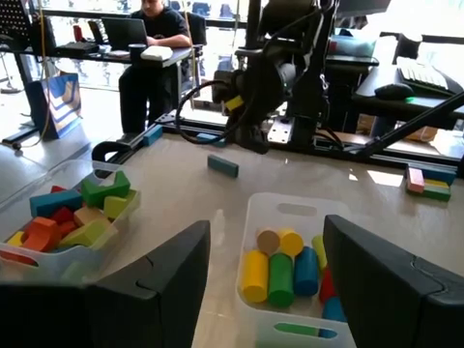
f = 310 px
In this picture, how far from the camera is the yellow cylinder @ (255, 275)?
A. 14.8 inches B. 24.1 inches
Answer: A
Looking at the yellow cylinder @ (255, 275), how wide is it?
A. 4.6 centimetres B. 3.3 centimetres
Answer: B
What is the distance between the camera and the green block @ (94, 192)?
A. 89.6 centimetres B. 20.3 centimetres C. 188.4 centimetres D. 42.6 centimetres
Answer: D
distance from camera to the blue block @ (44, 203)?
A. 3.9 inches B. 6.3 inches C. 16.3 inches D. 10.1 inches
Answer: C
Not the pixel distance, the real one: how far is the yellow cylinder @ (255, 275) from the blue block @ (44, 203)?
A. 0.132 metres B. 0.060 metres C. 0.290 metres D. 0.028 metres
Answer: C
